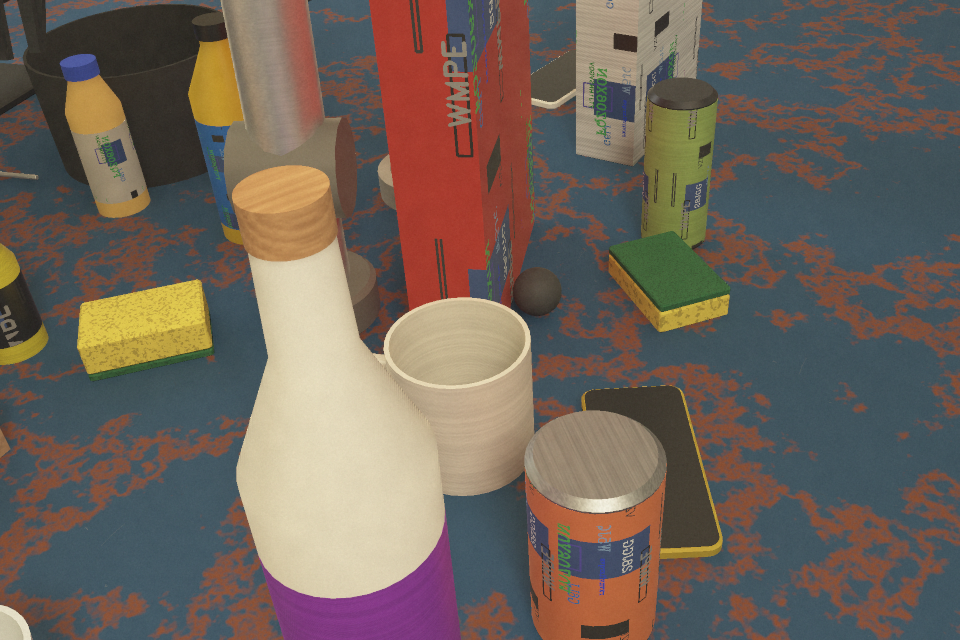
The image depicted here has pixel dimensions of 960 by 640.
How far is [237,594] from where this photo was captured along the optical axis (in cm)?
54.6

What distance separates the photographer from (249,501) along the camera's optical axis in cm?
34.6

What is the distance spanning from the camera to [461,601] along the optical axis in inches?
20.97

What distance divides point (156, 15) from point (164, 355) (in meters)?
0.49

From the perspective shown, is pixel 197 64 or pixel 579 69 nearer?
pixel 197 64

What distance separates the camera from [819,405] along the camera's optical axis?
640 millimetres

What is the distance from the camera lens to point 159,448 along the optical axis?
64.6 cm

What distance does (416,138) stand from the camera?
0.59 meters

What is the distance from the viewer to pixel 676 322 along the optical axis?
27.91 inches

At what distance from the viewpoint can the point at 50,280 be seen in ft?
2.69

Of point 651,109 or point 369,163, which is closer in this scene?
point 651,109

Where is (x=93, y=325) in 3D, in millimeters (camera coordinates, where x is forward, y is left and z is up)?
(707, 283, -4)

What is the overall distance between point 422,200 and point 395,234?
9.18 inches

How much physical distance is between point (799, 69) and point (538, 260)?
471mm

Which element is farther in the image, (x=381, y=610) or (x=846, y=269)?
(x=846, y=269)

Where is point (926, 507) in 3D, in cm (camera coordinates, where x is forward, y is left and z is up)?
(56.5, -26.2, -11.0)

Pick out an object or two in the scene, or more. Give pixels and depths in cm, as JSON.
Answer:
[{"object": "bottle", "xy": [103, 139], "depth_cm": 85.5}]

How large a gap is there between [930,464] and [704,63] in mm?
638
